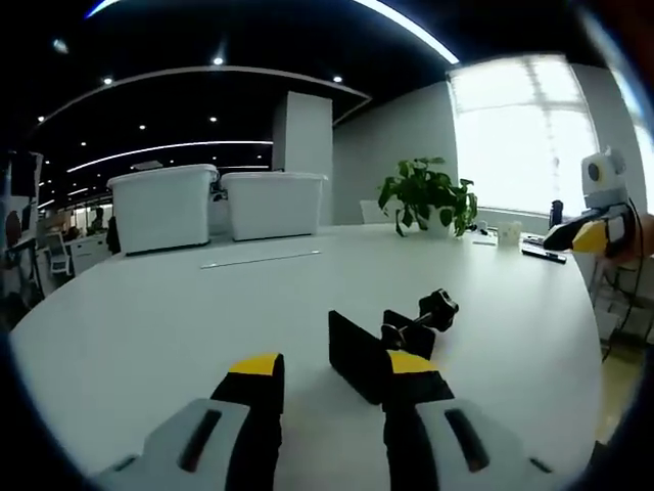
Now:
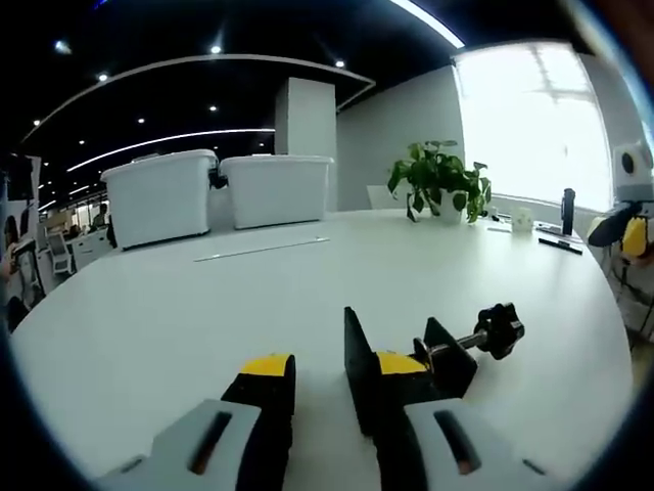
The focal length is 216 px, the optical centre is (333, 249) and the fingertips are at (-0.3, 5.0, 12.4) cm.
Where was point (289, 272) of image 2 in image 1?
[283, 280]
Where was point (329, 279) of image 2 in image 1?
[318, 287]
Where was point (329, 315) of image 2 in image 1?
[316, 316]
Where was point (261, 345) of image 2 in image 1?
[252, 346]
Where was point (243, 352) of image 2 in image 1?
[236, 352]
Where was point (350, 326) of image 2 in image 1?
[335, 326]
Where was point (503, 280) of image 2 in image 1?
[484, 290]
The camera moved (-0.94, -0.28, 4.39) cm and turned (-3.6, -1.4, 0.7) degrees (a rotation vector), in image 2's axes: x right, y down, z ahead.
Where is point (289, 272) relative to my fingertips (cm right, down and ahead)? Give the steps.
Same point in image 1: (283, 280)
Lens distortion: small
Without the rotation = (283, 280) rotated by (3.6, 1.4, -0.7) degrees = (289, 267)
Disparity in y = 267 - 272 = -5 px, too small to triangulate
Depth ≈ 30.4 cm
Right of the camera = (x - centre x) · depth / focal length = (289 - 333) · 30.4 / 216 = -6.2 cm
Down from the camera = (y - centre y) · depth / focal length = (272 - 249) · 30.4 / 216 = 3.2 cm
Offset = (right, down, depth) - fingertips = (-6.2, 3.2, 30.4) - (-0.3, 5.0, 12.4) = (-5.9, -1.8, 18.0) cm
Between the fingers? no
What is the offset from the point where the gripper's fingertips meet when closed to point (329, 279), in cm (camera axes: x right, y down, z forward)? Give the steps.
Same point in image 1: (318, 287)
Lens distortion: small
Without the rotation = (318, 287) rotated by (3.6, 1.4, -0.7) degrees = (324, 273)
Disparity in y = 273 - 279 = -6 px, too small to triangulate
Depth ≈ 27.8 cm
Right of the camera = (x - centre x) · depth / focal length = (329 - 333) · 27.8 / 216 = -0.5 cm
Down from the camera = (y - centre y) · depth / focal length = (279 - 249) · 27.8 / 216 = 3.9 cm
Offset = (right, down, depth) - fingertips = (-0.5, 3.9, 27.8) - (-0.3, 5.0, 12.4) = (-0.2, -1.1, 15.4) cm
Between the fingers? no
